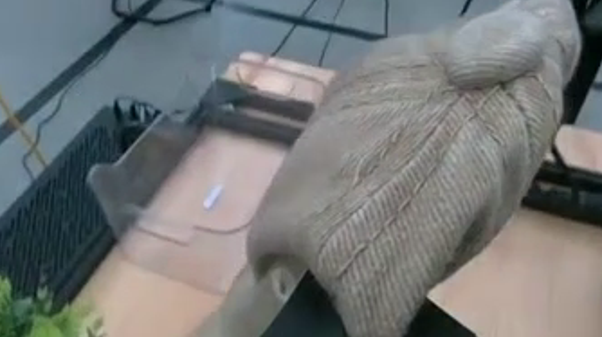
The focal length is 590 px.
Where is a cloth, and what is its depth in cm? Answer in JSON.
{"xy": [413, 163], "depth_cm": 7.8}
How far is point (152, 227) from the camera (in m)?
0.576
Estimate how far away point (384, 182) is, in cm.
7.7
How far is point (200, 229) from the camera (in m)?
0.585
